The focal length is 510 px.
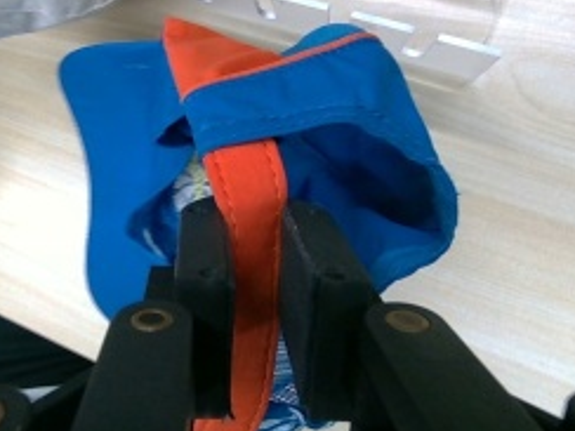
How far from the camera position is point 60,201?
337 mm

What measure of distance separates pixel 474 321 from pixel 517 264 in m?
0.038

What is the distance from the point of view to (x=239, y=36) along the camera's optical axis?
12.17 inches

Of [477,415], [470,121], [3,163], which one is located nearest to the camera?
[477,415]

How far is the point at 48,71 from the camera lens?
0.331 meters

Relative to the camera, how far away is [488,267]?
11.86 inches

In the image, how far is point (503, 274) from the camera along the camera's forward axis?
0.986 ft

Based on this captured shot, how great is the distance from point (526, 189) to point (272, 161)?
23.2cm

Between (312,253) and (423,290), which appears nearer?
(312,253)

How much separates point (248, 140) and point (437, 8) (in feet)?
0.760

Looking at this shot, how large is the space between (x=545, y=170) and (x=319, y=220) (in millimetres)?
236

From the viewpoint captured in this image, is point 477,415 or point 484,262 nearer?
point 477,415

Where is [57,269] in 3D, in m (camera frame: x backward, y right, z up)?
(-0.342, -0.162, -0.039)

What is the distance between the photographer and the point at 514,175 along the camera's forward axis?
0.969 feet

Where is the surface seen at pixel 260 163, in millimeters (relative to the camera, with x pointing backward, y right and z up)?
(-102, -6, 10)

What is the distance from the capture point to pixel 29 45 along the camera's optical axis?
1.087 ft

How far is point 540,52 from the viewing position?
0.288 m
